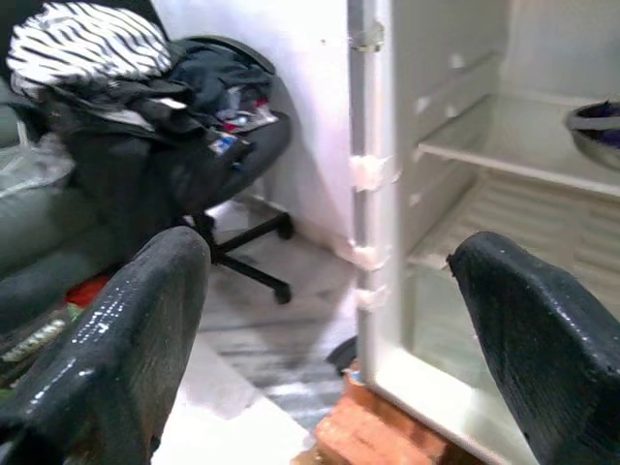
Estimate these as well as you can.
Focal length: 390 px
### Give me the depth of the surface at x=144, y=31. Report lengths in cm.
About 88.8cm from the camera.

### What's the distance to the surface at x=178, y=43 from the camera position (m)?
It's roughly 0.993m from the lens.

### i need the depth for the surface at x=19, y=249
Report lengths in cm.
90.3cm or so.

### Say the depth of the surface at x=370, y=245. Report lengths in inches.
I'd estimate 18.4in.

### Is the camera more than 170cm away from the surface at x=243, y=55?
no

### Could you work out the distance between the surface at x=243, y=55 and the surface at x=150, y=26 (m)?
My estimate is 0.223m.

